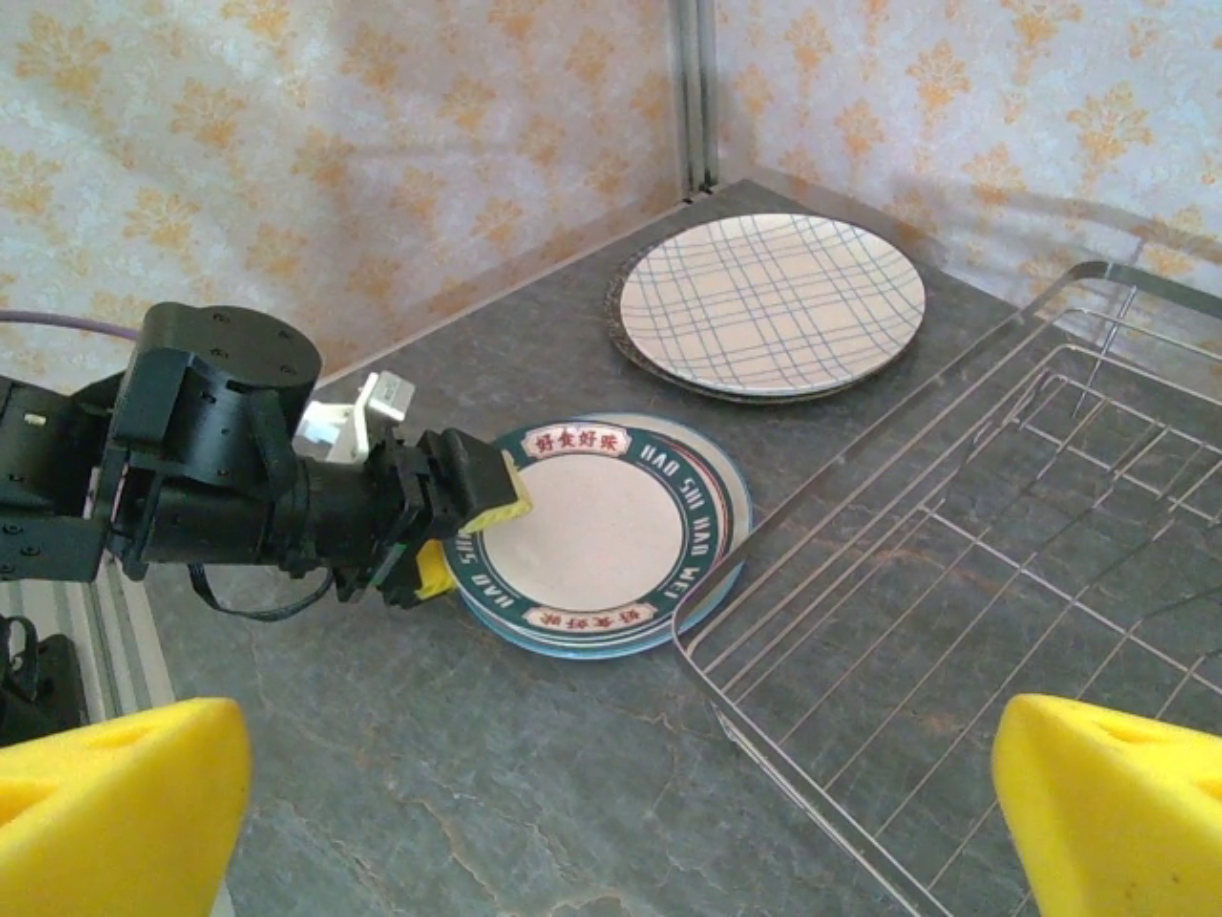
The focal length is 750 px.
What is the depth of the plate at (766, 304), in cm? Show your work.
Real size: about 25.1 cm
Opposite edges: (619, 306), (923, 306)
Size in pixels = 923 - 619 = 304 px
Depth = focal length * real size / size in pixels = 750 * 25.1 / 304 = 61.9 cm
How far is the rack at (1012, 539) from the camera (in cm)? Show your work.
Real size: about 24.8 cm
Opposite edges: (881, 421), (1173, 721)
Size in pixels = sqrt((1173 - 881)^2 + (721 - 421)^2) = 419 px
Depth = focal length * real size / size in pixels = 750 * 24.8 / 419 = 44.4 cm
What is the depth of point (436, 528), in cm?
39.3
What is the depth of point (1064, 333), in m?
0.604
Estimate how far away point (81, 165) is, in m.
0.557
